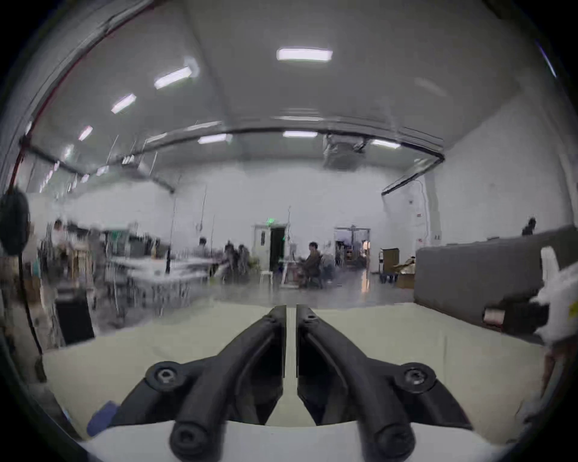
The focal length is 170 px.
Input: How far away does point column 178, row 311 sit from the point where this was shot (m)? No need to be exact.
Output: 1.0
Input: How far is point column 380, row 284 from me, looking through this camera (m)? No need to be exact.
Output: 5.4
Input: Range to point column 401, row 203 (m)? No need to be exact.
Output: 7.2
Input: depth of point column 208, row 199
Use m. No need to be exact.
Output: 7.7
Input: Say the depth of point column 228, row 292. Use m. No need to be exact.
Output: 4.0
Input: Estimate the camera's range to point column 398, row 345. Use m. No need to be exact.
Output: 0.6
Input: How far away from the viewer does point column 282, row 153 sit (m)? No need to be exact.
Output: 7.1
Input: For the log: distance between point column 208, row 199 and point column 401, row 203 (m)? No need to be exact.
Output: 9.4
